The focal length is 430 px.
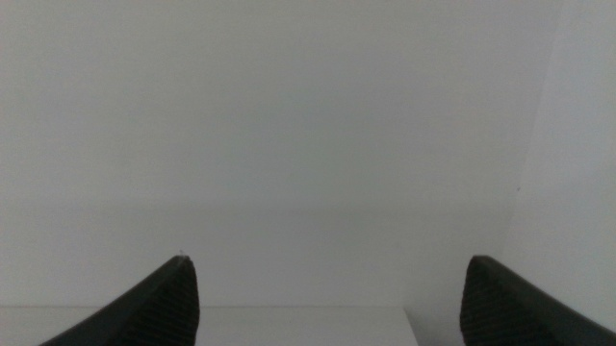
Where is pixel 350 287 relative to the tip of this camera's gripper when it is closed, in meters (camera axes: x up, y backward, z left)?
(-0.143, -0.555, -0.069)

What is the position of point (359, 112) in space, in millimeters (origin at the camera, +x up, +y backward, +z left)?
(82, -571, -76)

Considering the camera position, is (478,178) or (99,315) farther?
(478,178)

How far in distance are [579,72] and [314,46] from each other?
30.7 centimetres

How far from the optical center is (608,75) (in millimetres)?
451

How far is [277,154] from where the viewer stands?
0.589 metres

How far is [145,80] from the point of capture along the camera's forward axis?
21.57 inches

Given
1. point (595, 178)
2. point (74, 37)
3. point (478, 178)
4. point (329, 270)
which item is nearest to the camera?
point (595, 178)

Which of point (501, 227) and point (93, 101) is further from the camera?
point (501, 227)

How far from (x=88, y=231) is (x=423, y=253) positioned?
19.25 inches

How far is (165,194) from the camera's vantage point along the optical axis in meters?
0.607

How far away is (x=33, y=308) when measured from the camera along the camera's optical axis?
26.01 inches

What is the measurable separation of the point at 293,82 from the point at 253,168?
13.0 cm

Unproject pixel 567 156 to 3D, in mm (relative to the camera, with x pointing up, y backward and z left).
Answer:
(23, -517, -314)

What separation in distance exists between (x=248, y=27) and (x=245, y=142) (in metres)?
0.146

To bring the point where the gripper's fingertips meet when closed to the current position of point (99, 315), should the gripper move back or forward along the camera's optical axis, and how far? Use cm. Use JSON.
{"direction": "back", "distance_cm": 3.4}

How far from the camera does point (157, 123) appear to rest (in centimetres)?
56.8

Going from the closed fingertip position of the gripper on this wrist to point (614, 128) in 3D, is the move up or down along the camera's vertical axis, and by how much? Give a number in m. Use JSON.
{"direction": "up", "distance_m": 0.080}

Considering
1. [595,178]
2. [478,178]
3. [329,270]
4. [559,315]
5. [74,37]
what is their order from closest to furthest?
[559,315]
[595,178]
[74,37]
[478,178]
[329,270]

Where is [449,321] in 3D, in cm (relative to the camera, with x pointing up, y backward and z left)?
(-23.5, -70.2, -23.7)

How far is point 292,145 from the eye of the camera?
23.04 inches

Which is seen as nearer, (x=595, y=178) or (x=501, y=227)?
(x=595, y=178)

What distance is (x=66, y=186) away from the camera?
1.955 ft

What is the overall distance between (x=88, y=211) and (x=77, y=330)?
591 mm

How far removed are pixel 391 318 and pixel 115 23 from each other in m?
0.559

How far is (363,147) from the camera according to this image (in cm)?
58.9

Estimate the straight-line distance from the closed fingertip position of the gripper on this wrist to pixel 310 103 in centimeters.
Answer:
46.3
